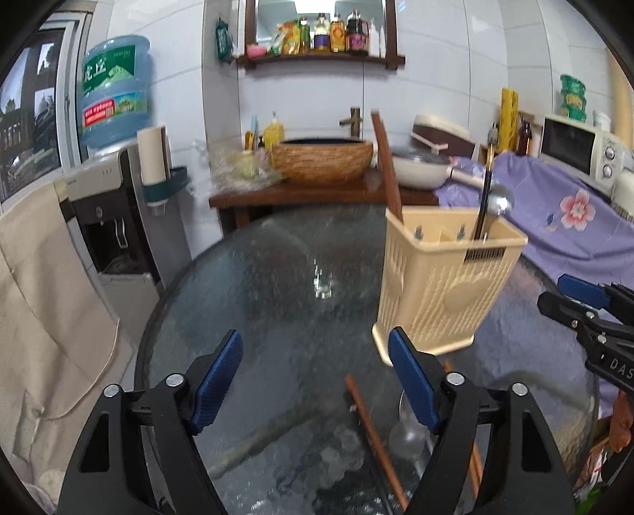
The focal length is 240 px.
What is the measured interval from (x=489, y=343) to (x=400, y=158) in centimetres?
65.3

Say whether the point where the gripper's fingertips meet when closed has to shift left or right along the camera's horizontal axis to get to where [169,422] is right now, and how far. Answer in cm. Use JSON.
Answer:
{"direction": "left", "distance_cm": 4.1}

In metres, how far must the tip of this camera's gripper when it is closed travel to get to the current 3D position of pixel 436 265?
0.10

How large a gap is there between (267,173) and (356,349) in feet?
2.28

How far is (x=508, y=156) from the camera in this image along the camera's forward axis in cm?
78.8

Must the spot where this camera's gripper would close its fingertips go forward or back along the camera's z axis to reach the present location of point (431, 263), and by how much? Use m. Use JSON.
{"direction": "forward", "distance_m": 0.035}

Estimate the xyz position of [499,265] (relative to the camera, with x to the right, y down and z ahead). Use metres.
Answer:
(0.170, -0.001, 0.180)

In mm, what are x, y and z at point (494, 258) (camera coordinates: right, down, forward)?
(157, -7, 173)

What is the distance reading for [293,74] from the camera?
0.86 m

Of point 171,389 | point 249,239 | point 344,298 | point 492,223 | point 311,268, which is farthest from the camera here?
point 249,239

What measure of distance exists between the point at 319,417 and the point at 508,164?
1222mm

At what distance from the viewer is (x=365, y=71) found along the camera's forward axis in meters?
0.85

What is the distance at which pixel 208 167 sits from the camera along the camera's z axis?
742 mm

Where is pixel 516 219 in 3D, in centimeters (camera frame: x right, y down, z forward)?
(67.6, -15.9, 60.4)

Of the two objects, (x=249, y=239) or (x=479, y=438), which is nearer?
(x=479, y=438)

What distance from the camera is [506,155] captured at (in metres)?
0.80

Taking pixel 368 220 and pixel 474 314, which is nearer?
pixel 474 314

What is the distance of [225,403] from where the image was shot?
21.0cm

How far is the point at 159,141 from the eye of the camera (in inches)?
19.83

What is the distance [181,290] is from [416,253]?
1.175 feet

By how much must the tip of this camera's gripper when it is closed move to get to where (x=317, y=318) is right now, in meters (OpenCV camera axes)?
(0.002, 0.033, 0.184)

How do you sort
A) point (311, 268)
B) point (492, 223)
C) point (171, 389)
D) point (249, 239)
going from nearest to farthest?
point (171, 389) → point (492, 223) → point (311, 268) → point (249, 239)

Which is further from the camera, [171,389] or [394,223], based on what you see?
[394,223]

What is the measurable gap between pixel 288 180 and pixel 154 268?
22.13 inches

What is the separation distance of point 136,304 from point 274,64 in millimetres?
1192

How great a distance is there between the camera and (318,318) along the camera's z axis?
314mm

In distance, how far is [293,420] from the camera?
19.8 cm
